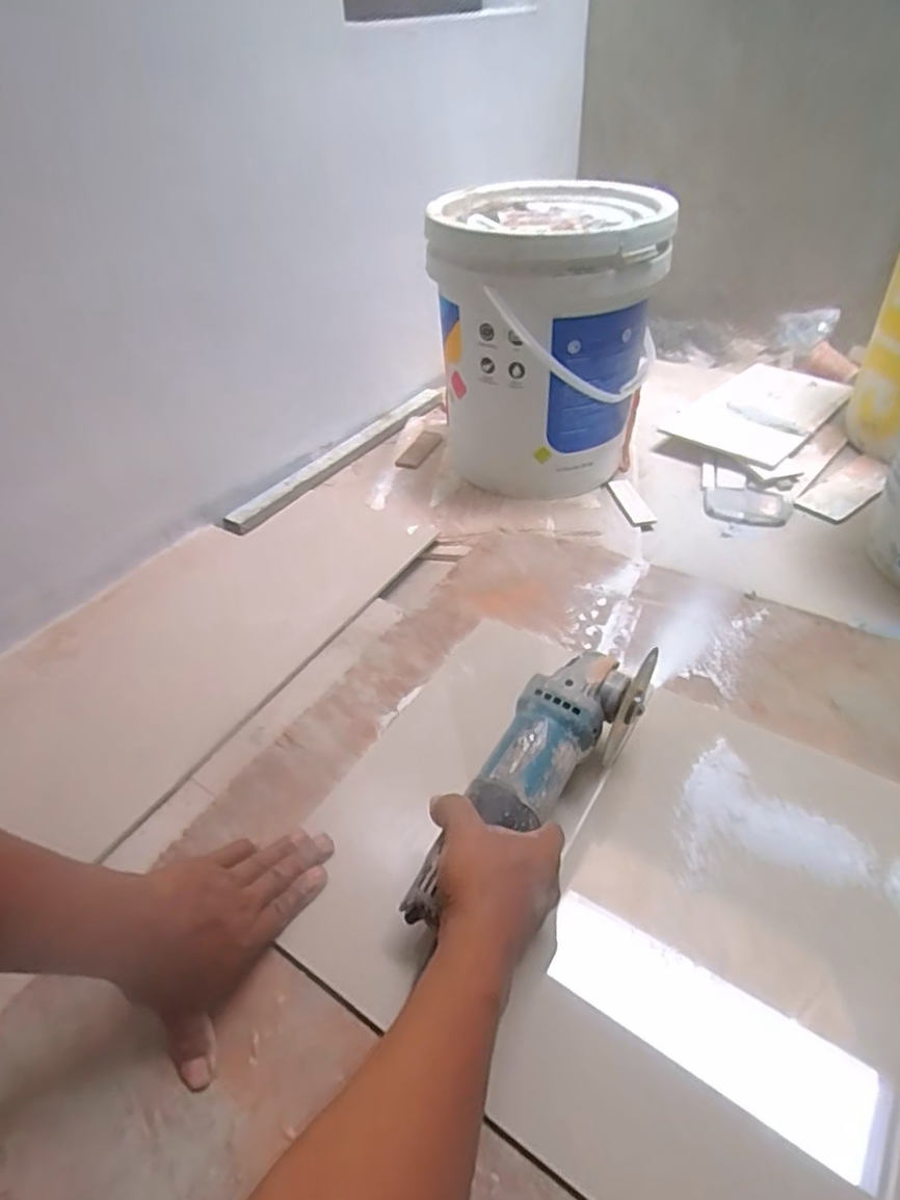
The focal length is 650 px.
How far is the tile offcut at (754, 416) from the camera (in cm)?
107.9
